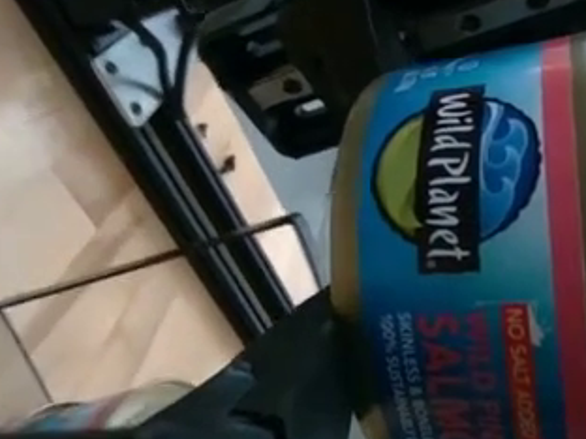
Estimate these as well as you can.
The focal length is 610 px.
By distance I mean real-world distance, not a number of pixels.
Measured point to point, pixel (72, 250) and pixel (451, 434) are 33 cm apart.
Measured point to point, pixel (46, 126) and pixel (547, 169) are 37 cm apart.
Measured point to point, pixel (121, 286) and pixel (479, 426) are 35 cm apart.
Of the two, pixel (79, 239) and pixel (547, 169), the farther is pixel (79, 239).
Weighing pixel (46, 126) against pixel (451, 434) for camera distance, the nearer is pixel (451, 434).
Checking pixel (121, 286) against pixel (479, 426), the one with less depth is pixel (479, 426).
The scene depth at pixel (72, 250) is 38 cm.
